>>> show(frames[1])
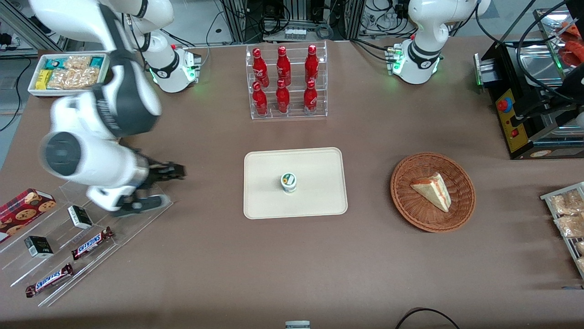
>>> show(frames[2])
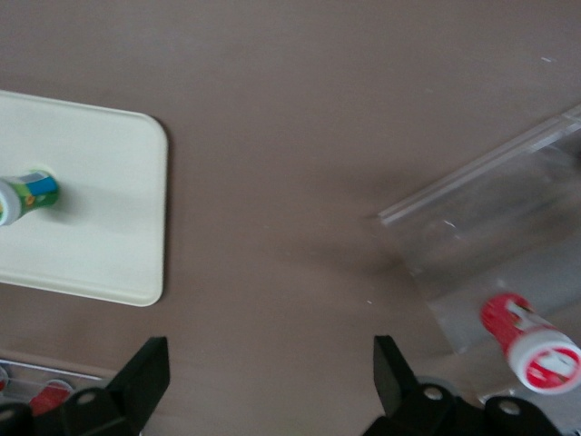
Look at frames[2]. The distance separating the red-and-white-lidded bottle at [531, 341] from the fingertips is 0.26 m.
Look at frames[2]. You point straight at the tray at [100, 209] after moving 0.25 m left and 0.03 m up.
